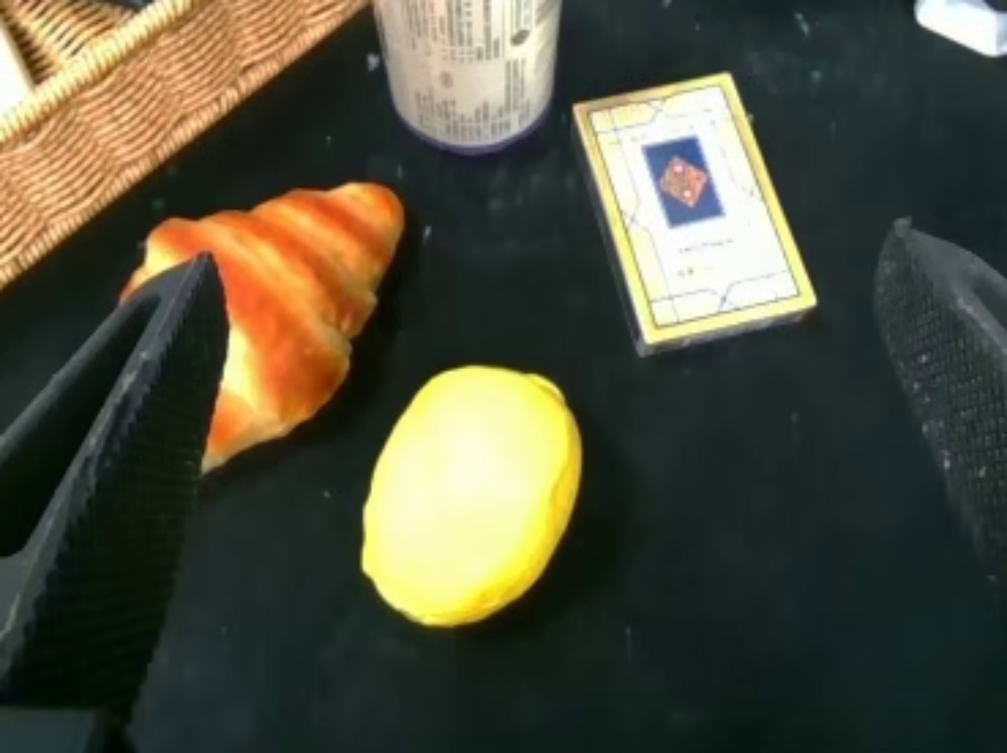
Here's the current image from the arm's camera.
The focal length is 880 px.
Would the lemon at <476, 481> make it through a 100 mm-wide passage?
yes
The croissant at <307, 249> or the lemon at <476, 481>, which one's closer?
lemon
